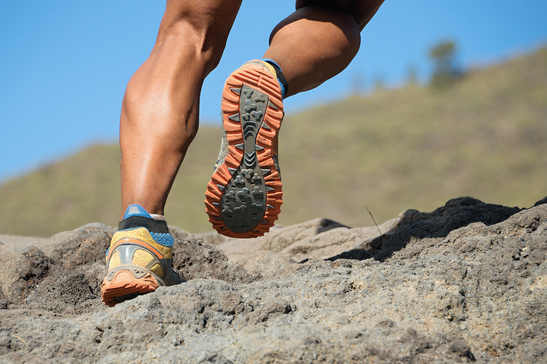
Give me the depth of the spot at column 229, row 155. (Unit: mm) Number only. 1079
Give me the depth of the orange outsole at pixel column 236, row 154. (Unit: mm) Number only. 1077
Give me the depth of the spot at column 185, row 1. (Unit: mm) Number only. 1122
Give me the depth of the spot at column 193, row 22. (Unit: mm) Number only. 1132
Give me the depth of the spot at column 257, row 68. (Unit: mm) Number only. 1106
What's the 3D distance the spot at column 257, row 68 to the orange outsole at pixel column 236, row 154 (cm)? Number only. 14.2
